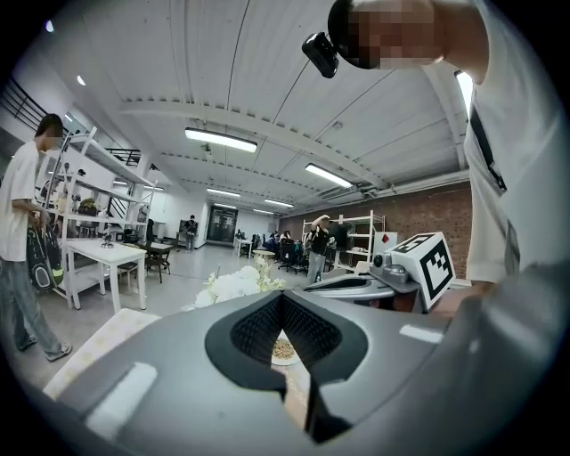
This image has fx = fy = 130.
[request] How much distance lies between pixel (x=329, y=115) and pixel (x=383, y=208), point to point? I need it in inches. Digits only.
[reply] 111.1
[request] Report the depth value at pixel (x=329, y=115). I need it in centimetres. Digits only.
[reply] 157.1
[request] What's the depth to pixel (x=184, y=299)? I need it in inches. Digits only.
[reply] 68.8
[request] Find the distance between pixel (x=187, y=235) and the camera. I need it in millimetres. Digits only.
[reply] 4909
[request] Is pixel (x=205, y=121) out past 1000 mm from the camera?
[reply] yes
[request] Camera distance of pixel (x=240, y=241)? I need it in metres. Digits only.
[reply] 5.223
